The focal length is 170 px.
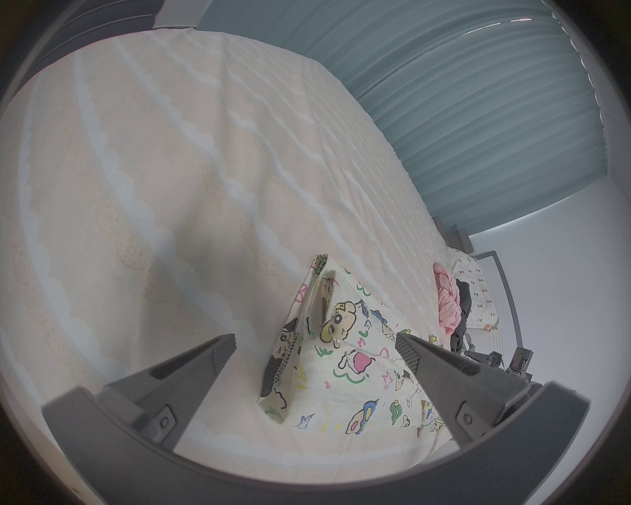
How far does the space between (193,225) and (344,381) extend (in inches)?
6.72

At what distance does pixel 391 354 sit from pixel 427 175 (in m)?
1.54

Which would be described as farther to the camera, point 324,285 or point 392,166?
point 392,166

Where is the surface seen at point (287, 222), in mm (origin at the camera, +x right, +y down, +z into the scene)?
(-28, -30, 167)

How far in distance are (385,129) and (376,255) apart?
50.74 inches

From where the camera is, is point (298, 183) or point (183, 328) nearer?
point (183, 328)

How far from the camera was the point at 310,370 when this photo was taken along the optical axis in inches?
4.33

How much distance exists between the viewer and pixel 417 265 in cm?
45.3

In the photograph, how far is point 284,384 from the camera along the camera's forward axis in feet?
0.34

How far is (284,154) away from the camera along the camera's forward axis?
195 millimetres

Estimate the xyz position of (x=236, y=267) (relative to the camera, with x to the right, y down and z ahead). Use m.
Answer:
(-0.059, 0.011, 0.120)

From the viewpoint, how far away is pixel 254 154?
16.0 cm

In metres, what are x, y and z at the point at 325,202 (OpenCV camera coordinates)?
(0.014, -0.067, 0.221)

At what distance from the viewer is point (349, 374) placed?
0.13 metres

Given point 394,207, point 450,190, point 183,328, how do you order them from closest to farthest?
point 183,328
point 394,207
point 450,190

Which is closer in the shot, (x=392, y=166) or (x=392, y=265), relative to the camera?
(x=392, y=265)

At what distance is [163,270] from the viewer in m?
0.08

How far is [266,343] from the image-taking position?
0.12 m

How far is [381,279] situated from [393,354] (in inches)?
4.98

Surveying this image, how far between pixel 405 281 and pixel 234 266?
349 mm

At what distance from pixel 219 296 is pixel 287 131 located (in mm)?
237

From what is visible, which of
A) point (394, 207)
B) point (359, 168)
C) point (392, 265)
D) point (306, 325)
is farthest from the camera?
point (394, 207)

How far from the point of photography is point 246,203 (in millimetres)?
139
